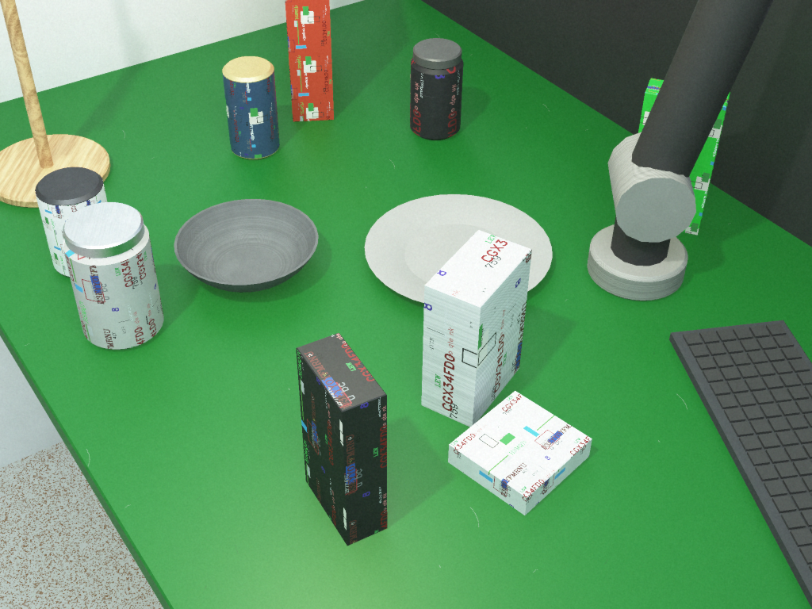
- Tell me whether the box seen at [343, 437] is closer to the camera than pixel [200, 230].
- Yes.
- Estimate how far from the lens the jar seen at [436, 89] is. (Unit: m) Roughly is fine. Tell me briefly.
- Somewhere near 1.4 m.
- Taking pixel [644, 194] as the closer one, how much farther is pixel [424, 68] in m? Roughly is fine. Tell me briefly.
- By about 0.3 m.
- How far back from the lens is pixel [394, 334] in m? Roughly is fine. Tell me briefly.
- About 1.2 m.
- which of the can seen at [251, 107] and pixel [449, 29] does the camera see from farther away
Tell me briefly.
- Looks like pixel [449, 29].
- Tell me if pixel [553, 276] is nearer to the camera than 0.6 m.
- No.
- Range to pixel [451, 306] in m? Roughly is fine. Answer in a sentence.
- The depth is 1.0 m.
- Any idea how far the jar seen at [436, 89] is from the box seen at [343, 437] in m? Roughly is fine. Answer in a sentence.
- That's roughly 0.7 m.
